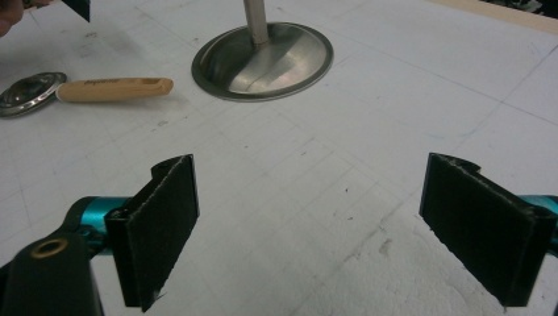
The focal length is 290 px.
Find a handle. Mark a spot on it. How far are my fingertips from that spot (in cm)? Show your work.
Where the fingertips would meet: pixel (301, 174), depth ~ 11.2 cm
Handle: pixel (99, 90), depth ~ 25.6 cm
Forward = object depth - fingertip depth = 25.6 - 11.2 = 14.4 cm
Right of the fingertips ~ -17.0 cm
Down from the fingertips ~ -6.7 cm
Distance = sqrt(forward**2 + right**2 + down**2) = sqrt(14.4**2 + (-17.0)**2 + (-6.7)**2) = 23.3 cm
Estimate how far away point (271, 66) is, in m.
0.28
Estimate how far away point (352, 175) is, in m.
0.19
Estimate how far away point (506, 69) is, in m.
0.25
